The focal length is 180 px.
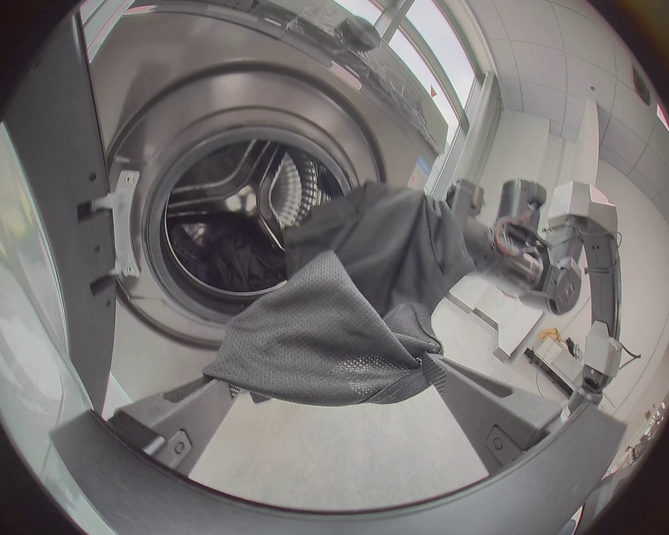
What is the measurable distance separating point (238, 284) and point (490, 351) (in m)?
2.02

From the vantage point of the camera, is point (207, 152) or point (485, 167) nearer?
point (207, 152)

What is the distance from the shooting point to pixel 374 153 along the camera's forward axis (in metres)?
0.25

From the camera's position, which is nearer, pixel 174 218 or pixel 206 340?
pixel 206 340

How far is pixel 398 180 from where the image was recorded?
1.007ft

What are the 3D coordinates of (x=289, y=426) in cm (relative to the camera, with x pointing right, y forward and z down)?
(-12.3, 39.2, 44.2)

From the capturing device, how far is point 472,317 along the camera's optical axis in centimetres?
190.1

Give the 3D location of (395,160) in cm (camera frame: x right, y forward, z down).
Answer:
(10.7, 27.8, -18.5)

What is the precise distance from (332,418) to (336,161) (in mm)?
655

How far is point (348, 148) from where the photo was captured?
0.23 m

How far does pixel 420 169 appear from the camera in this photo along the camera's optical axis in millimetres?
323

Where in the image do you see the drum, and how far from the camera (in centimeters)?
(224, 257), 33.6 centimeters

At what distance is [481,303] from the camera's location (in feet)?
6.58

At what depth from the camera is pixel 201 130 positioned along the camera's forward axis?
0.13 metres

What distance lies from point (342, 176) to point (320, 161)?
0.04 metres

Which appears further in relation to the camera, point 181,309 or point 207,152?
point 181,309

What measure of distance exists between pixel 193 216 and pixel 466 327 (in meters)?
2.21

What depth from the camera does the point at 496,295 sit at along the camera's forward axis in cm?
185.5
